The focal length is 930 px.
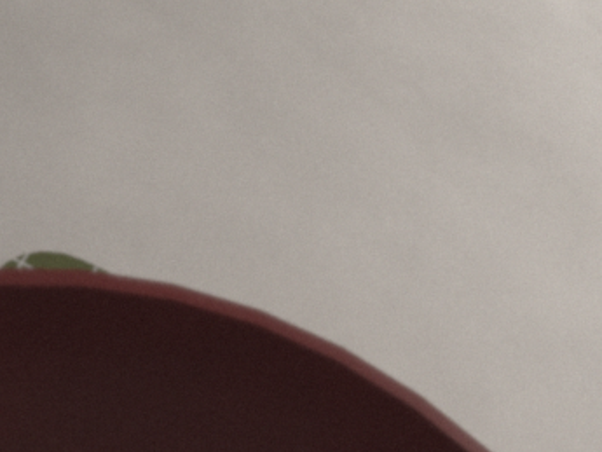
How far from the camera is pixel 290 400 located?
14.8 cm

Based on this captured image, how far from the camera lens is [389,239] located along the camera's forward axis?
0.800ft

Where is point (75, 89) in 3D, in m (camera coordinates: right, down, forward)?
(-0.057, -0.034, 0.231)

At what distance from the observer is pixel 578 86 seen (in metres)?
0.343

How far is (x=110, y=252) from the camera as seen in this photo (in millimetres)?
202

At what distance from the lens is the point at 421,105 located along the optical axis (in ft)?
0.959

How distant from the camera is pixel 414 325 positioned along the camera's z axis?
227 millimetres

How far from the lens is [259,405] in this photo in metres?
0.148

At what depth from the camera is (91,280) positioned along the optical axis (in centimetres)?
13.3

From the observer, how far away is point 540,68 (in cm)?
34.0
